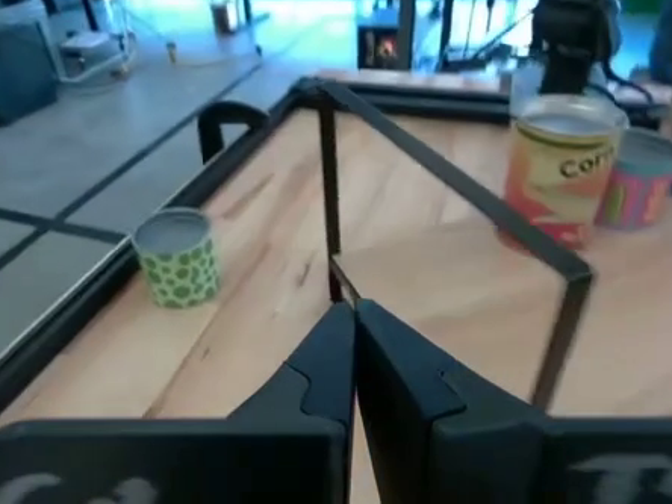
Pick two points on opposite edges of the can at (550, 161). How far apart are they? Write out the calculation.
Physical size ≈ 6.4 cm
Edges: (512, 148), (607, 180)
Size in pixels = √((607 - 512)² + (180 - 148)²) = 100 px
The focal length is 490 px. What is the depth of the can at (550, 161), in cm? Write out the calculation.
Depth = focal length · physical size / size in pixels = 490 · 6.4 / 100 = 31.4 cm
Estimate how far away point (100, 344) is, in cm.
37.7
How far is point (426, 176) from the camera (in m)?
0.55
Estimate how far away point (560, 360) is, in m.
0.17
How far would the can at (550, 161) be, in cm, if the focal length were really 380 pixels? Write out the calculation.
Depth = focal length · physical size / size in pixels = 380 · 6.4 / 100 = 24.3 cm
